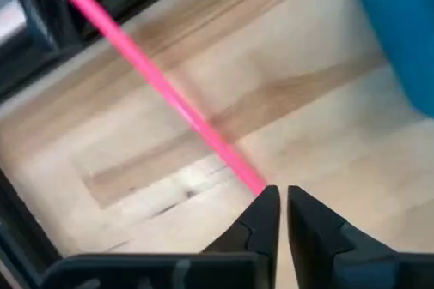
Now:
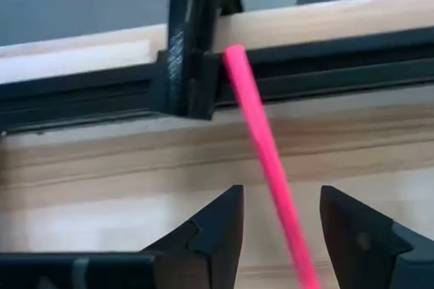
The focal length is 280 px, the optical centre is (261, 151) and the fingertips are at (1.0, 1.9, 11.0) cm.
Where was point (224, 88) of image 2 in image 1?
[81, 21]
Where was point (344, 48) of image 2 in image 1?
out of view
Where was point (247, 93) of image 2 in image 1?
[99, 18]
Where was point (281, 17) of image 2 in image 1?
out of view
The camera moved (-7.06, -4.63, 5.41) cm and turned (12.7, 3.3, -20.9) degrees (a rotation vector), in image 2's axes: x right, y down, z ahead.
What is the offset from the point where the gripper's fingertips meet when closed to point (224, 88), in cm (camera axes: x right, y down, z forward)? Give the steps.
In image 1: (81, 21)
Lens distortion: small
With the camera's turn undone = (81, 21) rotated by (-12.7, -3.3, 20.9) degrees = (121, 33)
Disparity in x = 121 − 224 = -103 px
Pixels from centre = 121 − 261 = -140 px
Depth = (focal length × move right − pixels from centre × move ahead) / disparity = (280 × (-7.06) − (-140) × 5.41) / (-103) = (-1976.8 − (-757.4)) / (-103) = -1219.4 / (-103) = 11.8 cm
Right of the camera = (x − centre x) × depth / focal length = (224 − 261) × 11.8 / 280 = -1.6 cm
Down from the camera = (y − centre y) × depth / focal length = (88 − 151) × 11.8 / 280 = -2.7 cm
Offset = (right, down, depth) − fingertips = (-1.6, -2.7, 11.8) − (1.0, 1.9, 11.0) = (-2.6, -4.6, 0.8) cm
Would closing now pinch that exact spot? no
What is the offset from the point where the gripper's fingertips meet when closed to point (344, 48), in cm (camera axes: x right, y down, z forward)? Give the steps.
In image 1: out of view, so can't triangulate
Estimated depth ≈ 11.1 cm
Right of the camera = (x − centre x) × depth / focal length = (344 − 261) × 11.1 / 280 = 3.3 cm
Down from the camera = (y − centre y) × depth / focal length = (48 − 151) × 11.1 / 280 = -4.1 cm
Offset = (right, down, depth) − fingertips = (3.3, -4.1, 11.1) − (1.0, 1.9, 11.0) = (2.3, -6.0, 0.1) cm
Would closing now pinch that exact spot? no
